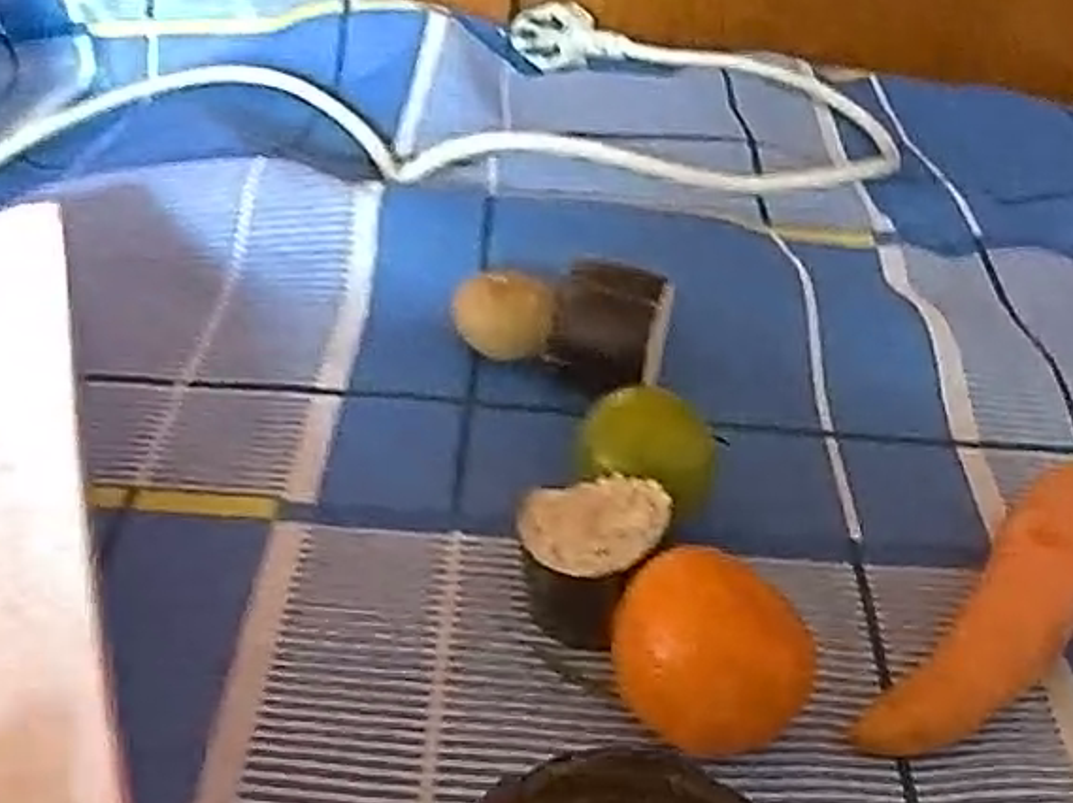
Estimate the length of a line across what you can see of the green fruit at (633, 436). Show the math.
True size ≈ 3.1 cm
Opposite edges: (585, 417), (713, 468)
Apparent size = sqrt((713 - 585)^2 + (468 - 417)^2) = 138 px
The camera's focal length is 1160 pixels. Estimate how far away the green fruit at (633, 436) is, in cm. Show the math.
Depth = focal length * true size / apparent size = 1160 * 3.1 / 138 = 26.1 cm
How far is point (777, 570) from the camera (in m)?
0.263
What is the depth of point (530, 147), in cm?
34.5
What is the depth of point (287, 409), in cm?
28.8
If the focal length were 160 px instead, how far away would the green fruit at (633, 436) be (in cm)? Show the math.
Depth = focal length * true size / apparent size = 160 * 3.1 / 138 = 3.6 cm
